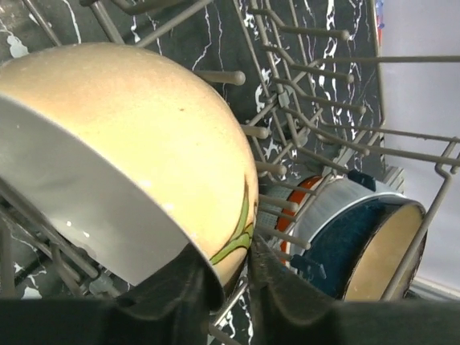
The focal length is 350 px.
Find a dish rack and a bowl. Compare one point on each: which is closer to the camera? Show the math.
Dish rack: pixel (299, 114), depth ≈ 35.2 cm
Bowl: pixel (102, 130), depth ≈ 8.3 cm
Comparison: 8.3 < 35.2
Answer: bowl
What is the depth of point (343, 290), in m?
0.23
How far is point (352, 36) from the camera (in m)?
0.41
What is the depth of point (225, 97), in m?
0.29
